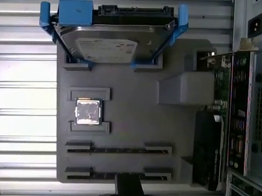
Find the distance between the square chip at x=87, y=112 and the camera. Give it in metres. 0.334
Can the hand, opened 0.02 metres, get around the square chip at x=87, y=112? No.
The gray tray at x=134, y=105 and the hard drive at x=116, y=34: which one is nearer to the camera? hard drive
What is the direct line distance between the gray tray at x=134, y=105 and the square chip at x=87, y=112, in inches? 2.6
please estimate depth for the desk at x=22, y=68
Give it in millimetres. 350
